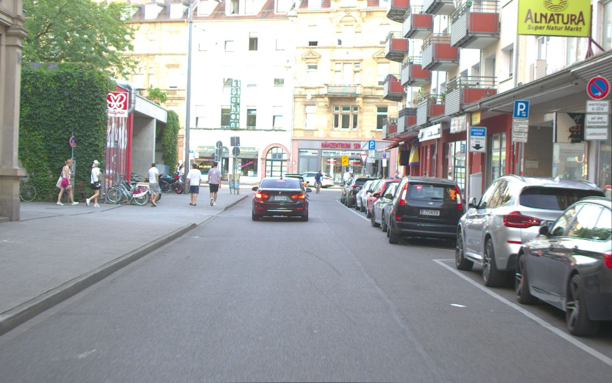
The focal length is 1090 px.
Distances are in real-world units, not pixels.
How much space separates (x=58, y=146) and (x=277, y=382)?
120 feet

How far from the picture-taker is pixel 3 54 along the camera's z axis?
25.4 metres

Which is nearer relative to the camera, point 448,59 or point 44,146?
point 44,146

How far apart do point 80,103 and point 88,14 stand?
13000 millimetres

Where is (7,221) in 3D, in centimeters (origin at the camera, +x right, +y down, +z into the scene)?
(-669, 76, 2466)

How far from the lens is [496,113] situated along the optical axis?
40337 mm

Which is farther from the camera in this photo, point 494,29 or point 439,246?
point 494,29

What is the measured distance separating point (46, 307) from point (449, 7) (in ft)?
140

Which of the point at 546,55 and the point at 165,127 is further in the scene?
the point at 165,127

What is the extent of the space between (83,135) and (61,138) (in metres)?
0.86

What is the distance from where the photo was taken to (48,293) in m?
12.8

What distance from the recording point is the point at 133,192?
45.0m

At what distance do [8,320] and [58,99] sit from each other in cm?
3396

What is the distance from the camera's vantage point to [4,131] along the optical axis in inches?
1001

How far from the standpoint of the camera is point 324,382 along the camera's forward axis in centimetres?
813

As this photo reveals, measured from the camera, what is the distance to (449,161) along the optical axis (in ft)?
185

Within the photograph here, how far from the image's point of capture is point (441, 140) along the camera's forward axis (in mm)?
59605

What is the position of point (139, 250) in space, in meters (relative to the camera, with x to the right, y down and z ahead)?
(-3.02, 1.14, 20.06)

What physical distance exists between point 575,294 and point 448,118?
121ft

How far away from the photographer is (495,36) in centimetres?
4091

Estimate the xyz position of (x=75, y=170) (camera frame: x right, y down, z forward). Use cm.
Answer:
(-864, -64, 4129)

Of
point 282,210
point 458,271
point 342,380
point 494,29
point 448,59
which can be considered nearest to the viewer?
point 342,380

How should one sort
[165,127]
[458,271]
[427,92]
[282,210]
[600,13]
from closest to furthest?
[458,271] < [600,13] < [282,210] < [427,92] < [165,127]
